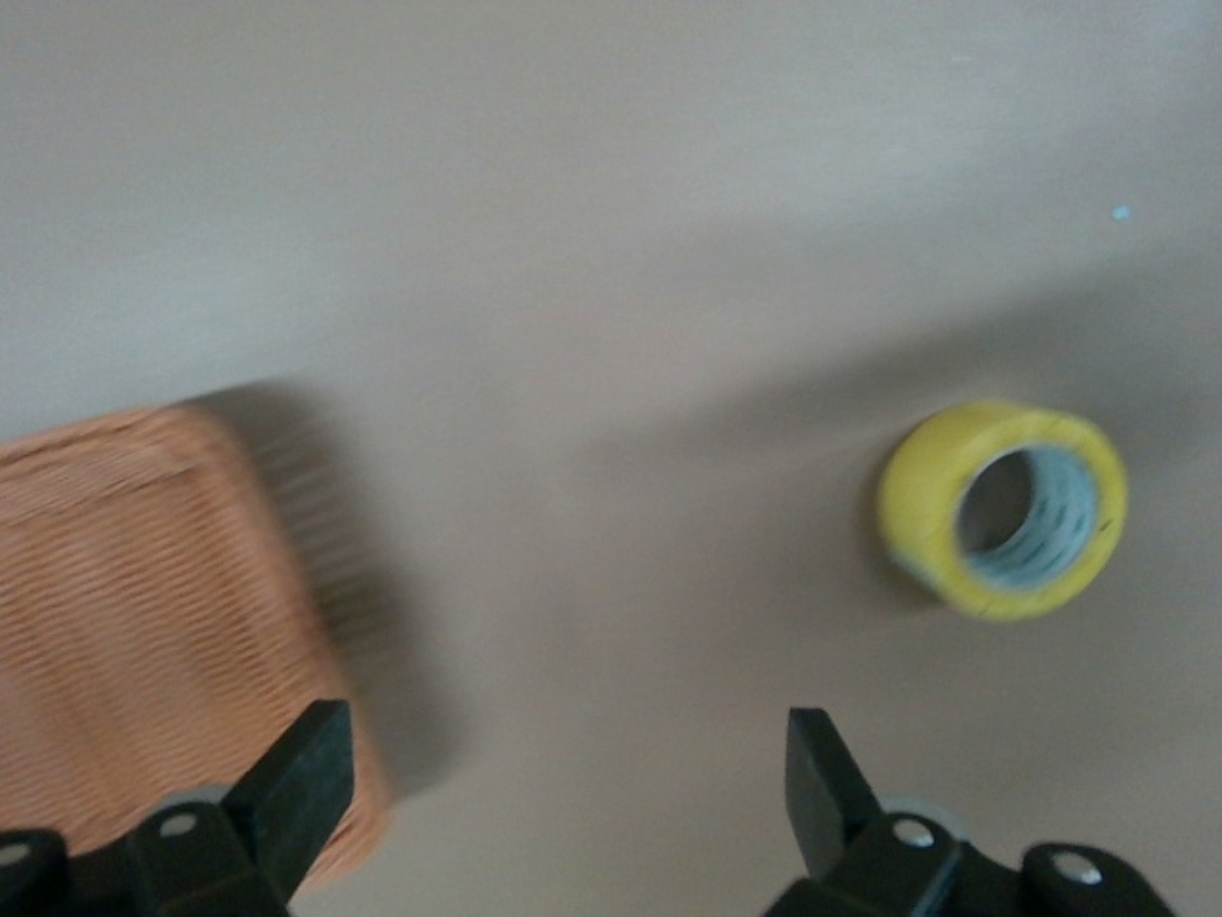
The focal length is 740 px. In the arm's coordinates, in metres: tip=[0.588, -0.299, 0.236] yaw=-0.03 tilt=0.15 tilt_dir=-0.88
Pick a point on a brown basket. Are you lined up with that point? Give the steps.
Brown basket: pixel (163, 640)
Where the gripper would land: (554, 496)
Error right in the image ≈ -0.208 m
Error up in the image ≈ -0.067 m
Image right, in the arm's axes = (cos(yaw), sin(yaw)) = (cos(-0.03), sin(-0.03)) = (1.000, -0.030)
Image up, in the arm's axes = (-sin(yaw), cos(yaw)) = (0.030, 1.000)
Move = error right × image right + error up × image up = -0.208 × (1.000, -0.030) + (-0.067) × (0.030, 1.000) = (-0.210, -0.061) m
New position = tip + move = (0.588, -0.299) + (-0.210, -0.061) = (0.378, -0.360) m
Distance to move = √((-0.210)² + (-0.061)²) = 0.219 m
Lined up (within 0.02 m)? 0.219 ≥ 0.02, so no
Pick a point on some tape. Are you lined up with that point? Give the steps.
Tape: pixel (1024, 577)
Where the gripper would land: (554, 496)
Error right in the image ≈ 0.252 m
Error up in the image ≈ -0.049 m
Image right, in the arm's axes = (cos(yaw), sin(yaw)) = (cos(-0.03), sin(-0.03)) = (1.000, -0.030)
Image up, in the arm's axes = (-sin(yaw), cos(yaw)) = (0.030, 1.000)
Move = error right × image right + error up × image up = 0.252 × (1.000, -0.030) + (-0.049) × (0.030, 1.000) = (0.251, -0.057) m
New position = tip + move = (0.588, -0.299) + (0.251, -0.057) = (0.839, -0.356) m
Distance to move = √(0.251² + (-0.057)²) = 0.257 m
Lined up (within 0.02 m)? 0.257 ≥ 0.02, so no
